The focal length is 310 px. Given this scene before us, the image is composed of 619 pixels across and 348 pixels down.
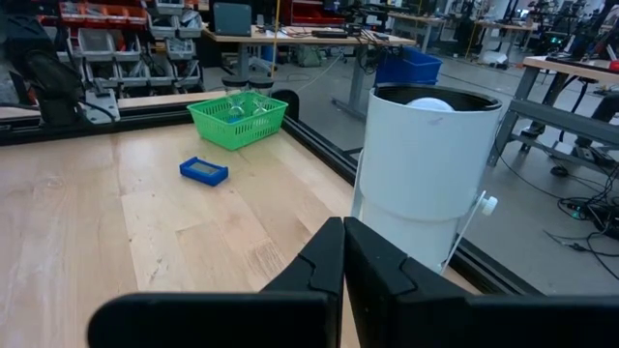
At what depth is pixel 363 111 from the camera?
305.8cm

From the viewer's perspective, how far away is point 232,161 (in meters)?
0.51

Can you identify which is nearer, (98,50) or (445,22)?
(98,50)

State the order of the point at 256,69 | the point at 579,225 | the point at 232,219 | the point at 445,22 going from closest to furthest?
1. the point at 232,219
2. the point at 579,225
3. the point at 256,69
4. the point at 445,22

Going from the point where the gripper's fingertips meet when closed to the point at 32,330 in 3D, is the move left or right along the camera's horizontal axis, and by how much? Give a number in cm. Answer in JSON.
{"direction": "left", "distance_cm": 23.5}

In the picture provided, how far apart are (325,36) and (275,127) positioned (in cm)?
210.1

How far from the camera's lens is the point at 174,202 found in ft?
1.34

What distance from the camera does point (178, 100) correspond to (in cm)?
69.9

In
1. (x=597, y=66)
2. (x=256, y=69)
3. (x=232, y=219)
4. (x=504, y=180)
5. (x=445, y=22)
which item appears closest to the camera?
(x=232, y=219)

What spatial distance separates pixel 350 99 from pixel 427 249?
116.75 inches

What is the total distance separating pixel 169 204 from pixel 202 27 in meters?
1.91

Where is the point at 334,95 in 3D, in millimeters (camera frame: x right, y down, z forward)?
(251, -915, 3510)

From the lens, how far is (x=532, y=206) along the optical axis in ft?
6.53

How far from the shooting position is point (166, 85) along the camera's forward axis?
204.1 cm

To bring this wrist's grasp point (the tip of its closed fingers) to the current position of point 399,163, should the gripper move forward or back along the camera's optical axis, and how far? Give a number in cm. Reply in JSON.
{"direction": "forward", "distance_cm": 13.5}

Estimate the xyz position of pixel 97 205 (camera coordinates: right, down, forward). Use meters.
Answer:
(-0.266, 0.034, 0.390)

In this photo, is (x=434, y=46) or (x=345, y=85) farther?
(x=434, y=46)

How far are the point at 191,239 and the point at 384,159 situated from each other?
0.769 ft

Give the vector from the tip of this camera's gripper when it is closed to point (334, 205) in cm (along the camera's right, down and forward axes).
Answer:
(2.0, 1.9, 32.6)

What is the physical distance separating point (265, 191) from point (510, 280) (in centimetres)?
30.7

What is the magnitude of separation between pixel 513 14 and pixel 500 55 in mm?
691

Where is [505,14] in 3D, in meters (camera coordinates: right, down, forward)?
(3.049, -2.565, 4.942)

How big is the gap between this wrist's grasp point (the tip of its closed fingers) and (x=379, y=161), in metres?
0.16

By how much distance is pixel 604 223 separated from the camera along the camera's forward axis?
5.938 ft

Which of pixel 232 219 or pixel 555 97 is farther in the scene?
pixel 555 97

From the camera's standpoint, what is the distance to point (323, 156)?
21.19 inches

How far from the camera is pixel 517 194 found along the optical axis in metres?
2.10
